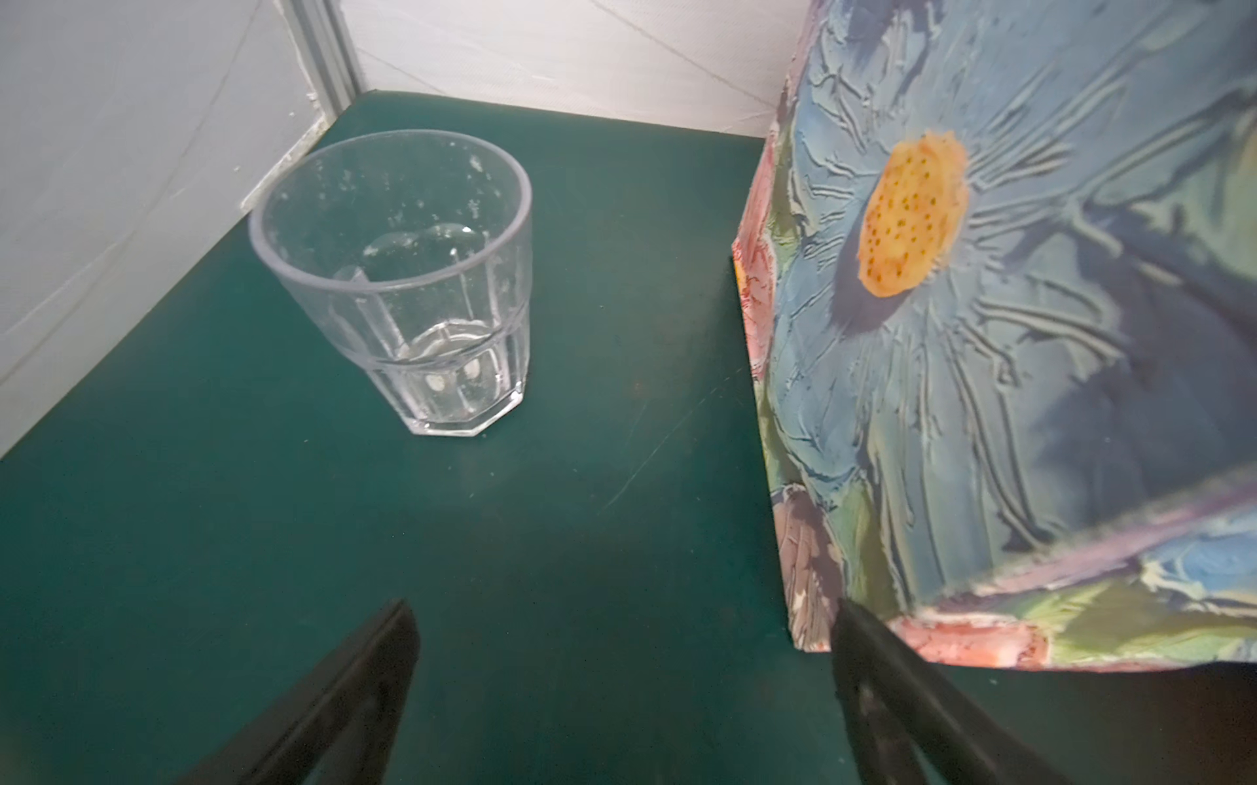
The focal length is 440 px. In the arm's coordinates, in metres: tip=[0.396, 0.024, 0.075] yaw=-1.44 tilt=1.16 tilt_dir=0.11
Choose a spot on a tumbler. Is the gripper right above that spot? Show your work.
Tumbler: pixel (399, 292)
Going straight down, the gripper lands at: (611, 675)
Error right in the picture ≈ -0.064 m
Error up in the picture ≈ 0.076 m
Picture right, in the arm's axes = (cos(yaw), sin(yaw)) = (cos(-1.44), sin(-1.44)) = (0.130, -0.991)
Picture up, in the arm's axes = (-sin(yaw), cos(yaw)) = (0.991, 0.130)
Move = error right × picture right + error up × picture up = -0.064 × (0.130, -0.991) + 0.076 × (0.991, 0.130) = (0.067, 0.073) m
Target = tip + move = (0.396, 0.024) + (0.067, 0.073) = (0.463, 0.097) m
Distance to move = √(0.067² + 0.073²) = 0.099 m
Lined up (within 0.02 m)? 0.099 ≥ 0.02, so no
